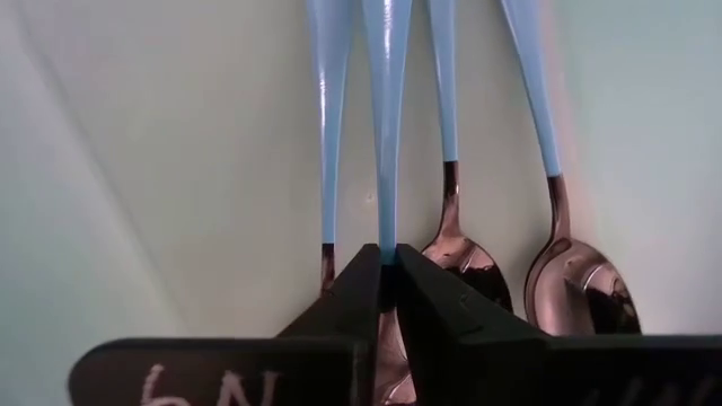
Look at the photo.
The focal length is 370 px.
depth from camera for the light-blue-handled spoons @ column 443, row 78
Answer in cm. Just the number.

13.8

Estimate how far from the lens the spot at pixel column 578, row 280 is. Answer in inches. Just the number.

5.5

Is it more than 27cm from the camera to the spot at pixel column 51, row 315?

No

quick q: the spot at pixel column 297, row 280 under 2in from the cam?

No

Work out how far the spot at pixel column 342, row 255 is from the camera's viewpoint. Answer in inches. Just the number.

5.9

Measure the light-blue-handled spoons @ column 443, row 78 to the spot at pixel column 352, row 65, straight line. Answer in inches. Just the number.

1.4

